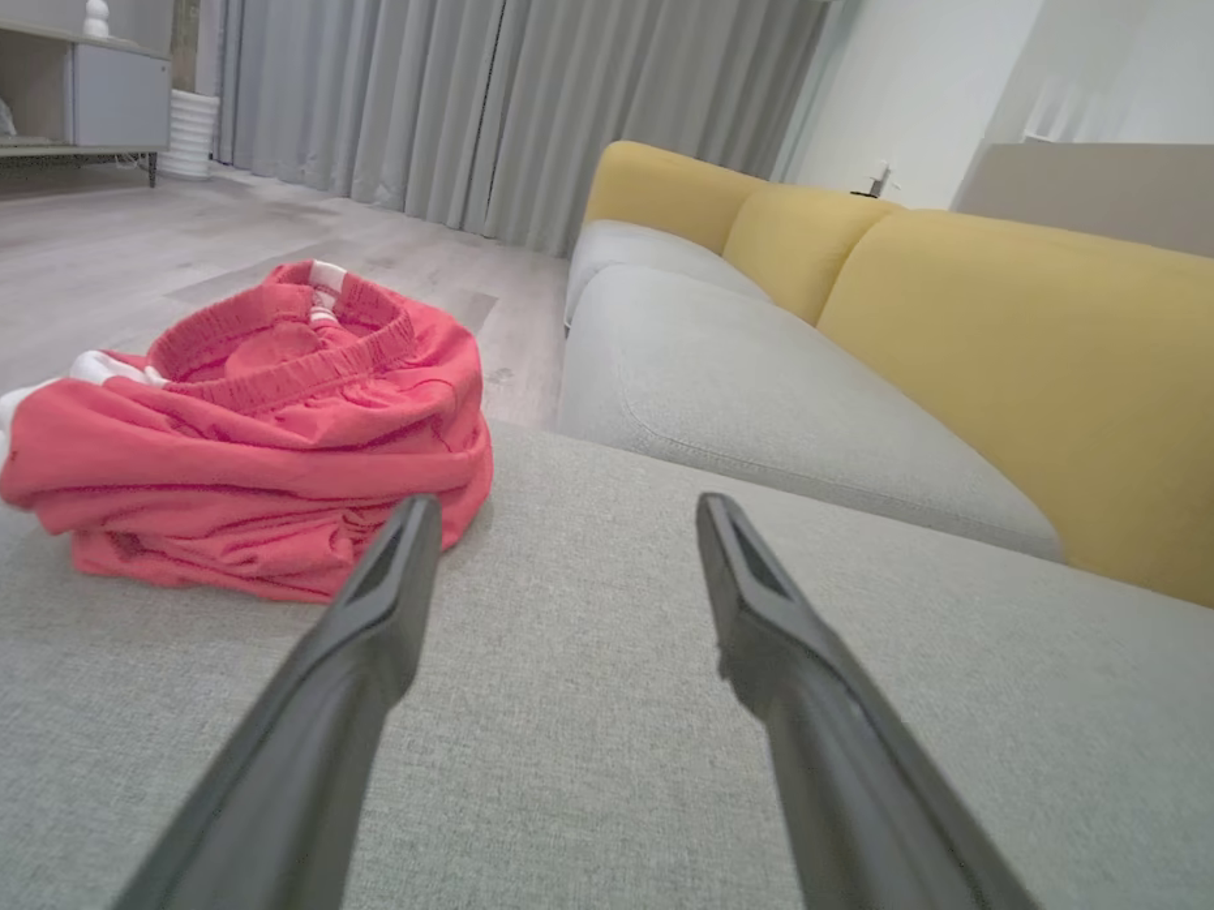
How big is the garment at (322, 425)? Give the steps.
Actual size ≈ 19.4 cm
Opposite edges: (70, 538), (479, 356)
Apparent size = √((479 - 70)² + (538 - 356)²) = 448 px
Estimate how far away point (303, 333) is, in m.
0.281
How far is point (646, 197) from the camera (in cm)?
273.4
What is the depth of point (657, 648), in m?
0.284
